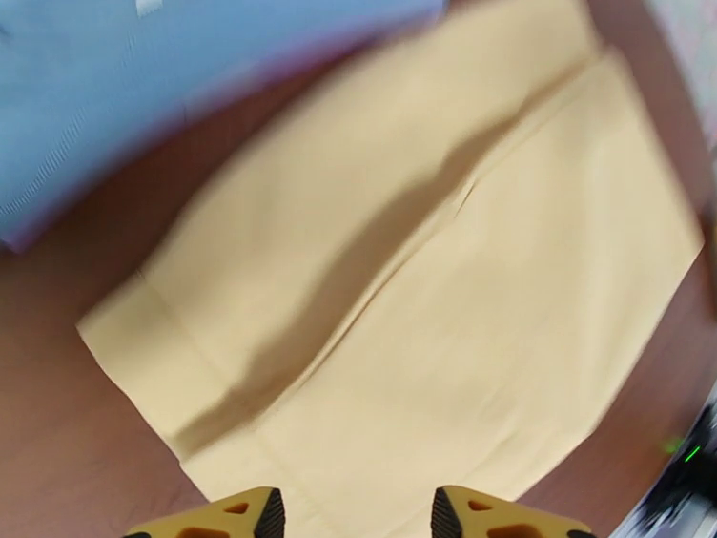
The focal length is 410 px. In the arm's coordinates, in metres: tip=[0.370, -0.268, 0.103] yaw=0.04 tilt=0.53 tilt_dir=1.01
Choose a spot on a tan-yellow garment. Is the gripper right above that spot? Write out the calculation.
Tan-yellow garment: pixel (419, 286)
Going straight down, the gripper lands at: (302, 398)
Error right in the image ~ 0.057 m
Error up in the image ~ 0.050 m
Image right, in the arm's axes = (cos(yaw), sin(yaw)) = (cos(0.04), sin(0.04)) = (0.999, 0.040)
Image up, in the arm's axes = (-sin(yaw), cos(yaw)) = (-0.040, 0.999)
Move = error right * image right + error up * image up = 0.057 * (0.999, 0.040) + 0.050 * (-0.040, 0.999) = (0.055, 0.052) m
Goal = tip + move = (0.370, -0.268) + (0.055, 0.052) = (0.425, -0.216) m
Distance to move = sqrt(0.055**2 + 0.052**2) = 0.076 m
Lined up (within 0.02 m)? 0.076 >= 0.02, so no
